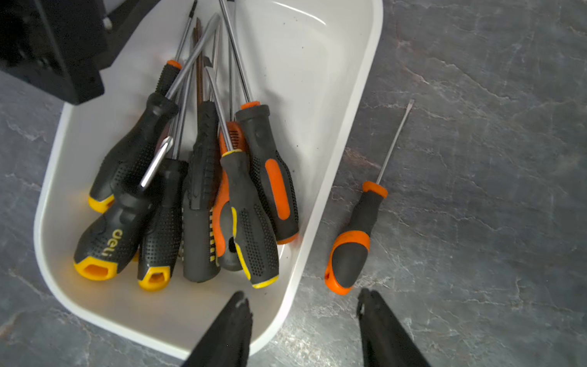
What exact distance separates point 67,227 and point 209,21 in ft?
0.564

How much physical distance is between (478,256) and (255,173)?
0.180 meters

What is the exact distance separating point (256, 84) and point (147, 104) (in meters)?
0.085

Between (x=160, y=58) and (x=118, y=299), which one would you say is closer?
(x=118, y=299)

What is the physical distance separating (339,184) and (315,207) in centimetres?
7.3

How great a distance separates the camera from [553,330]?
0.633ft

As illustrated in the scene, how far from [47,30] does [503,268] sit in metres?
0.290

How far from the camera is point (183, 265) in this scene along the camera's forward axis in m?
0.199

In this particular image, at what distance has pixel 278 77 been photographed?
22.0 centimetres

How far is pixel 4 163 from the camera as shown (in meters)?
0.246

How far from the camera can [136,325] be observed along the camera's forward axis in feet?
0.551

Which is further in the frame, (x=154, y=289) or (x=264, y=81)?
(x=264, y=81)

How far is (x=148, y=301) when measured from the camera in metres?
0.181

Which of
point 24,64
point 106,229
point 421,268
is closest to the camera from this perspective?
point 24,64

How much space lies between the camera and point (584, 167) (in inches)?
7.62

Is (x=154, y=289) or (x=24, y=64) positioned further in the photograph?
(x=154, y=289)

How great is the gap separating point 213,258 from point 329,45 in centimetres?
18.3

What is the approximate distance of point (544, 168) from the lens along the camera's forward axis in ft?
0.645

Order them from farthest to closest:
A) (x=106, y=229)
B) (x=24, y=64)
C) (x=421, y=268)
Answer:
(x=421, y=268) → (x=106, y=229) → (x=24, y=64)

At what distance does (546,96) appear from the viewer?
0.198 meters

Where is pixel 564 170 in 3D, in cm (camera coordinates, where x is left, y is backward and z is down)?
(-21.2, -19.5, -0.9)

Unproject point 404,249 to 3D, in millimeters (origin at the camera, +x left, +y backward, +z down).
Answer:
(-87, -206, 48)

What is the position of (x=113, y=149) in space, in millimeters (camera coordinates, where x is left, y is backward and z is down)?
(123, -182, -23)
